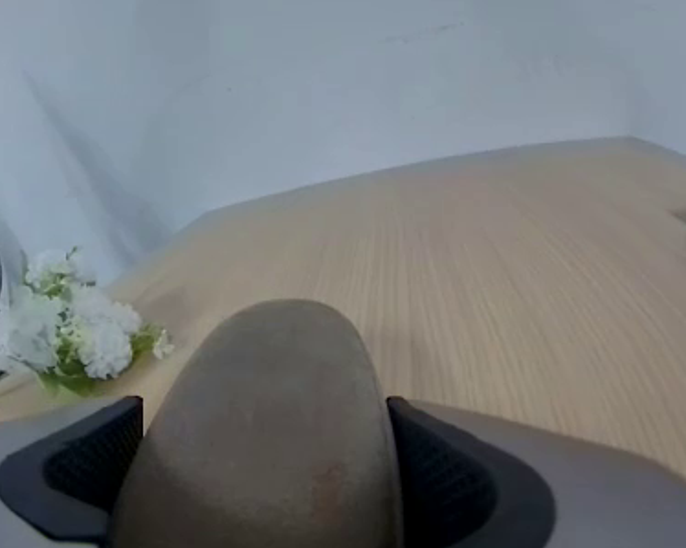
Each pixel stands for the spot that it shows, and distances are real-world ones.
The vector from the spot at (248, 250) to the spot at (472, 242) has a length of twenty-seven centimetres.
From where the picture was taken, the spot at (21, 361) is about twelve centimetres away.
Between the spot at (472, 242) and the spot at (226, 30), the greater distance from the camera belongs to the spot at (226, 30).
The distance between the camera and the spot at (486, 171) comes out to forty-three centimetres.
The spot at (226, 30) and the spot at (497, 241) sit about sixty-four centimetres from each other.
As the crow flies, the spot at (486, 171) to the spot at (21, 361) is sixty-two centimetres.
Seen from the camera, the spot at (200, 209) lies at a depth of sixty-nine centimetres.
